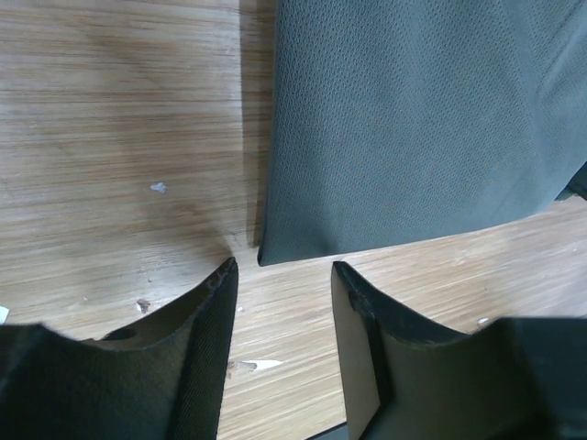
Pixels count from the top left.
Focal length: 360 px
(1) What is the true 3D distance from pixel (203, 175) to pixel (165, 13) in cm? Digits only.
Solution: 4.8
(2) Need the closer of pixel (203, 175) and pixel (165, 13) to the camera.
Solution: pixel (165, 13)
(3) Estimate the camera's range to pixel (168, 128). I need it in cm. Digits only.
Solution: 10.6
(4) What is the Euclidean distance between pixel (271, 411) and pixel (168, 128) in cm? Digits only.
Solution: 21.3
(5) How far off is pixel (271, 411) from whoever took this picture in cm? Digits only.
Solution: 24.7
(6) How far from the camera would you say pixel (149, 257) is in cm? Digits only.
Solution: 13.0
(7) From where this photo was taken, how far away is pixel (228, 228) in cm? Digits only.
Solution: 13.8
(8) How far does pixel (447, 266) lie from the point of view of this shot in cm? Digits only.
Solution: 23.2
